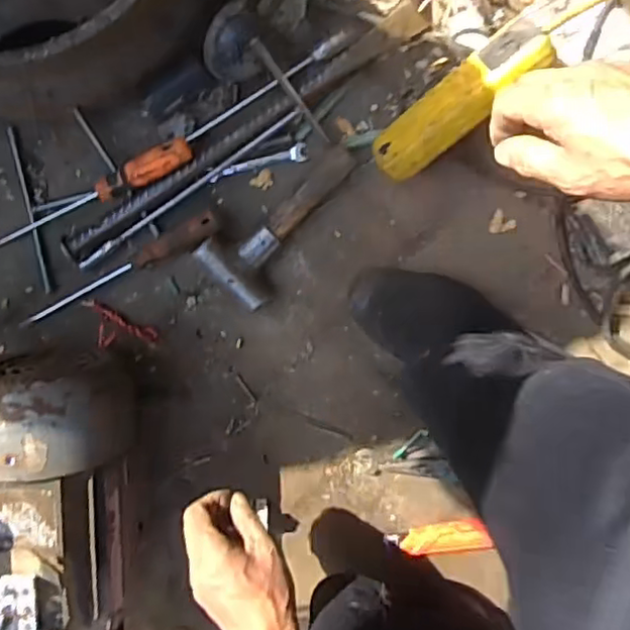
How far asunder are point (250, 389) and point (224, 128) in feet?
0.975

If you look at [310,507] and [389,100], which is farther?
[310,507]

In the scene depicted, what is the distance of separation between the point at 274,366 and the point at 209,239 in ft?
0.554

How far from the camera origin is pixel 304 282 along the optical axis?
0.726 metres

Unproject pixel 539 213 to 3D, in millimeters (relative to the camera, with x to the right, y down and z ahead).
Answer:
(241, -117, 725)

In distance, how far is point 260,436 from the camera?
2.501 ft

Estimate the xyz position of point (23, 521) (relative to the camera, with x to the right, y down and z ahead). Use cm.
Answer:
(-26.2, 18.0, 58.0)

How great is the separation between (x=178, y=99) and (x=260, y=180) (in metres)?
0.126

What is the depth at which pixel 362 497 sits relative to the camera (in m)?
0.790

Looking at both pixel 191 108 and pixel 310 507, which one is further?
pixel 310 507

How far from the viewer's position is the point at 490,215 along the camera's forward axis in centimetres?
72.4

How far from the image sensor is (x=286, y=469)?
77.6 centimetres

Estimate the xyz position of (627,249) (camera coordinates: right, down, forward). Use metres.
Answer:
(0.317, -0.074, 0.702)

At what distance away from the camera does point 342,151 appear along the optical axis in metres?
0.672

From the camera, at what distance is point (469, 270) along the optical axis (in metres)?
0.744

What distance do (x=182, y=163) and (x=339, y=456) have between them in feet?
1.248

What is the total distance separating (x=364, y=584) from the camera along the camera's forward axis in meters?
0.683

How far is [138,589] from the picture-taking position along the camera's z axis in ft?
2.513

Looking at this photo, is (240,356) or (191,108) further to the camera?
(240,356)

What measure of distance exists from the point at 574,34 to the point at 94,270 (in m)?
0.566

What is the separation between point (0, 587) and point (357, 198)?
0.507 meters
